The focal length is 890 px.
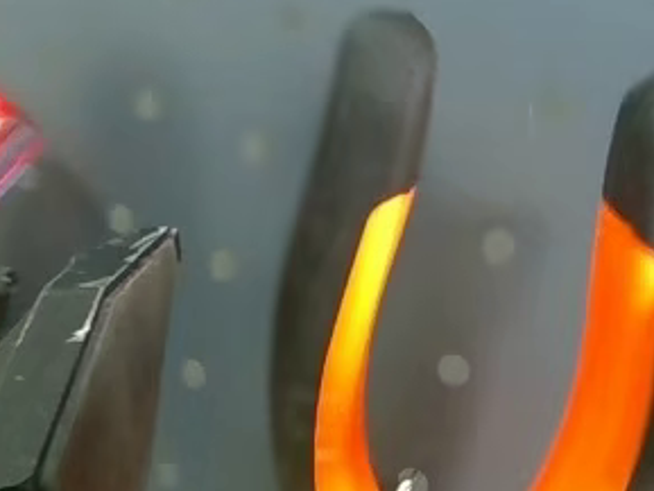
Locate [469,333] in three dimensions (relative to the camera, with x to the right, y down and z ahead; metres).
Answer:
(0.026, 0.016, 0.161)

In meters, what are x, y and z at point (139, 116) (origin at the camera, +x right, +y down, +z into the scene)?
(-0.037, -0.026, 0.179)

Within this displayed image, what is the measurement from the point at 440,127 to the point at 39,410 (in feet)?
0.302

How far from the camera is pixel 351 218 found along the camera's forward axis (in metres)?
0.108

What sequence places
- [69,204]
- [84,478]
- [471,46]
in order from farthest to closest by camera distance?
[69,204], [471,46], [84,478]

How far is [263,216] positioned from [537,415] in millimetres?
62

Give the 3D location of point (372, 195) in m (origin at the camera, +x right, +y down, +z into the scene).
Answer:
(0.006, -0.006, 0.107)

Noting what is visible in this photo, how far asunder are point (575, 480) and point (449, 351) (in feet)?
0.165

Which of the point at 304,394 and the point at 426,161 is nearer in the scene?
the point at 304,394

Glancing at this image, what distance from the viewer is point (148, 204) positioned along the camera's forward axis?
0.598ft

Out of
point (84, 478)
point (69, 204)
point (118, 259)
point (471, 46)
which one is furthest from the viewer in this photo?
point (69, 204)

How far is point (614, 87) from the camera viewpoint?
5.60 inches

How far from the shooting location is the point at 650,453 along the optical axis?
113mm

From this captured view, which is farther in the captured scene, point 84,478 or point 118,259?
point 118,259

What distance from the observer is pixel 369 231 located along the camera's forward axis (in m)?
0.109

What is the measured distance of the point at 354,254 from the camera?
10.9 cm

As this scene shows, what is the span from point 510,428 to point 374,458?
0.090 ft

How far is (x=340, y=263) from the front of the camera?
109 millimetres

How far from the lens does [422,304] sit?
0.537 ft

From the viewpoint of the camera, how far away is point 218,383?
0.184 m

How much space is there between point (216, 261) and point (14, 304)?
50 mm

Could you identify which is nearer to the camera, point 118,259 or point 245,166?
point 118,259
